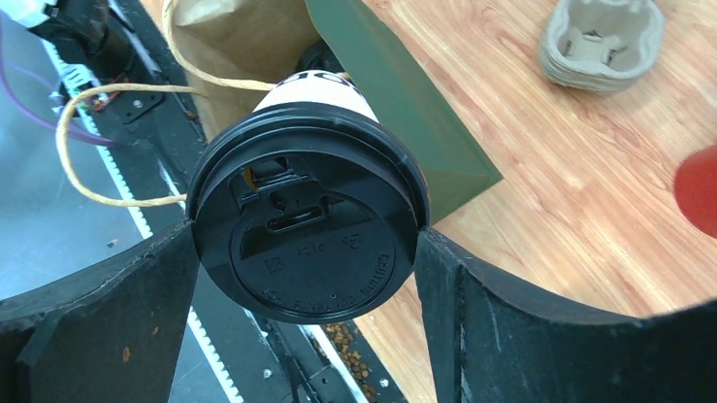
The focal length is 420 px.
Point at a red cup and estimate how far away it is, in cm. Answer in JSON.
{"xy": [708, 169], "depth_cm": 40.1}
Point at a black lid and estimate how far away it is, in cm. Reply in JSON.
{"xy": [308, 208], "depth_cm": 13.4}
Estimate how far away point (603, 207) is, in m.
0.455
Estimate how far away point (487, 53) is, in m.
0.526
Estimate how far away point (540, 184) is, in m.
0.472
